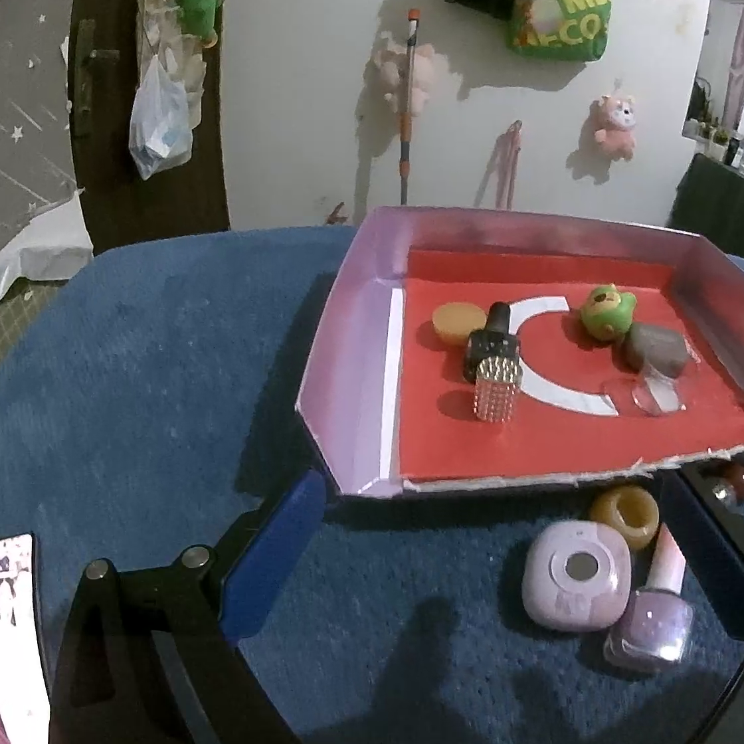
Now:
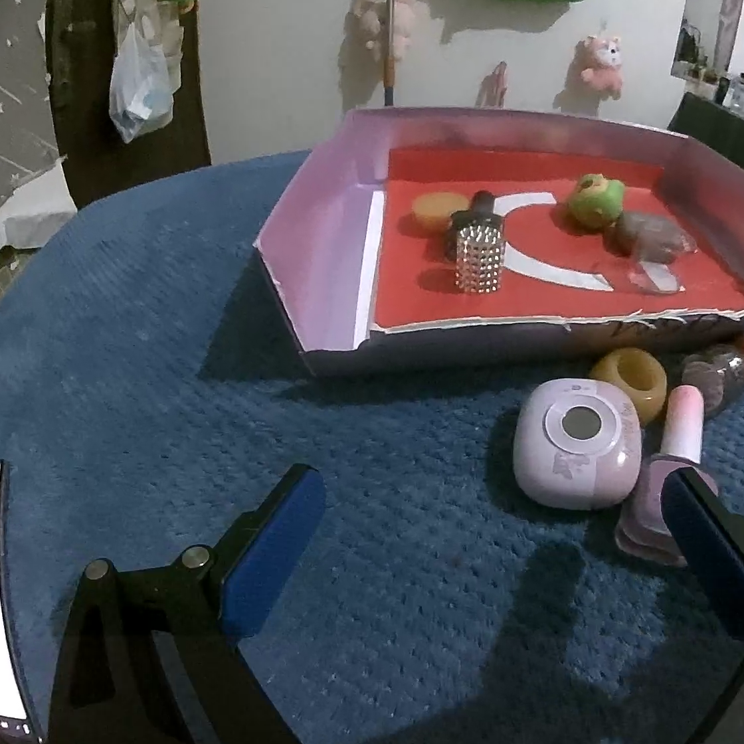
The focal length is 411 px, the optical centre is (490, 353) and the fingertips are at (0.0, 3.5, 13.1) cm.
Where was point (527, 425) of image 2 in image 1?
[535, 568]
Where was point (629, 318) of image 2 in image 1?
[631, 471]
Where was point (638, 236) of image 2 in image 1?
[646, 354]
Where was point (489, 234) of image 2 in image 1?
[506, 369]
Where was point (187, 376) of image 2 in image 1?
[221, 486]
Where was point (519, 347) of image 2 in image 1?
[532, 492]
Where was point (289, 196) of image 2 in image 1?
[323, 339]
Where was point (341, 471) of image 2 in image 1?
[374, 594]
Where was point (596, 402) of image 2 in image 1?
[595, 548]
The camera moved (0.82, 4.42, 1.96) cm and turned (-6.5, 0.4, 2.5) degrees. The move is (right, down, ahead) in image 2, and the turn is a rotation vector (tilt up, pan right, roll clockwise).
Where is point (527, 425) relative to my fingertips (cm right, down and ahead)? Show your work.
In image 1: (535, 568)
Lens distortion: too large to triangulate
Estimated depth ≈ 14.3 cm
Right of the camera = (x - centre x) * depth / focal length = (527 - 490) * 14.3 / 411 = 1.3 cm
Down from the camera = (y - centre y) * depth / focal length = (425 - 353) * 14.3 / 411 = 2.5 cm
From the fingertips = (right, down, depth) - fingertips = (1.3, 2.5, 14.3) - (0.0, 3.5, 13.1) = (1.3, -1.0, 1.2) cm
Is that point where the fingertips would close? maybe
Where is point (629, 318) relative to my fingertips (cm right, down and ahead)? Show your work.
In image 1: (631, 471)
Lens distortion: too large to triangulate
Estimated depth ≈ 15.6 cm
Right of the camera ≈ 5.5 cm
Down from the camera ≈ -1.4 cm
From the fingertips = (right, down, depth) - fingertips = (5.5, -1.4, 15.6) - (0.0, 3.5, 13.1) = (5.5, -4.9, 2.5) cm
Is that point where the fingertips would close? no
